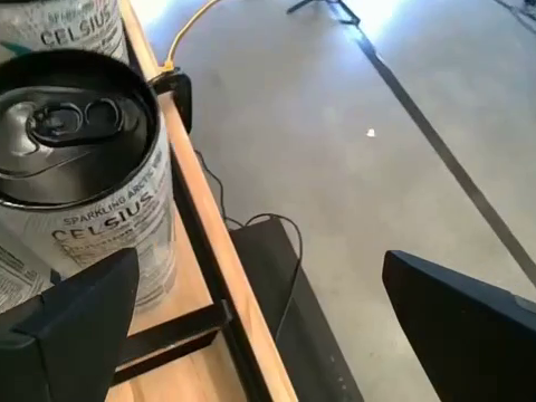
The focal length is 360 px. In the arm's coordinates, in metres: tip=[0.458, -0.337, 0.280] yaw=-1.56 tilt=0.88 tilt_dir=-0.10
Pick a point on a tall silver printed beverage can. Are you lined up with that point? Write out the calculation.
Tall silver printed beverage can: at (58, 144)
Where the gripper would land if lowered vertically: (211, 360)
Error right in the image ≈ -0.060 m
Error up in the image ≈ 0.021 m
Image right, in the arm's axes = (cos(yaw), sin(yaw)) = (cos(-1.56), sin(-1.56)) = (0.011, -1.000)
Image up, in the arm's axes = (-sin(yaw), cos(yaw)) = (1.000, 0.011)
Move = error right * image right + error up * image up = -0.060 * (0.011, -1.000) + 0.021 * (1.000, 0.011) = (0.020, 0.060) m
Target = tip + move = (0.458, -0.337) + (0.020, 0.060) = (0.478, -0.277) m
Length of the move = sqrt(0.020^2 + 0.060^2) = 0.063 m
Lined up (within 0.02 m)? 0.063 >= 0.02, so no
